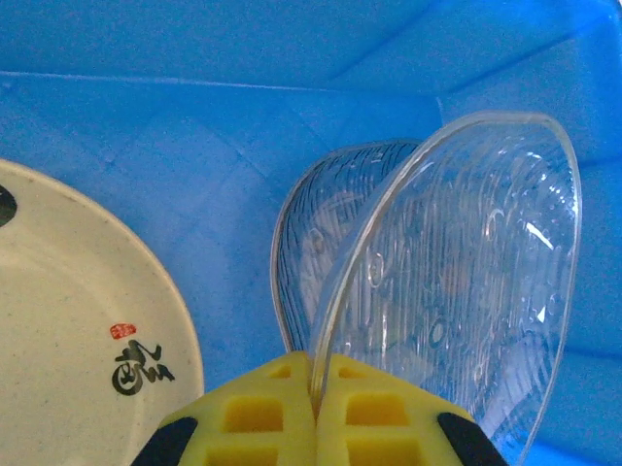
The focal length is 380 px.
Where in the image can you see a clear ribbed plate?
(466, 282)

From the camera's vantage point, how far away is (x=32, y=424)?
0.369ft

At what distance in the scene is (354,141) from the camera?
0.196 metres

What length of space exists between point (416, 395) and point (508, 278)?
0.348ft

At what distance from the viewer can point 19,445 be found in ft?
0.363

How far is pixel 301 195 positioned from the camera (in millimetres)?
158

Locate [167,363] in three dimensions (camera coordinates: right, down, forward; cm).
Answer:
(-4.8, 4.4, 12.8)

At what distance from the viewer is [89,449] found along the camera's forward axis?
0.390 ft

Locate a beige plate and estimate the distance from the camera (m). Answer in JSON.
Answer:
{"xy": [68, 320], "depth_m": 0.118}

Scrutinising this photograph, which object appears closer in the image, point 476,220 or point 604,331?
point 476,220

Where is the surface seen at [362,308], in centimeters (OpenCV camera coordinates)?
(1.6, 2.3, 11.7)

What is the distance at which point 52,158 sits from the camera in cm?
12.5

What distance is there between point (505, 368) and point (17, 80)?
0.211 metres

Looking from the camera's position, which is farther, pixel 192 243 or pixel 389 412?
pixel 192 243

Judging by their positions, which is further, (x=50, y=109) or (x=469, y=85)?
(x=469, y=85)

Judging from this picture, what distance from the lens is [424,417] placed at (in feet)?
0.204

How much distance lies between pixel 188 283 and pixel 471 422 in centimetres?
11.3

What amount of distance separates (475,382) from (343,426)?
0.382 feet

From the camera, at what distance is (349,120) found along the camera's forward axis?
0.641 ft
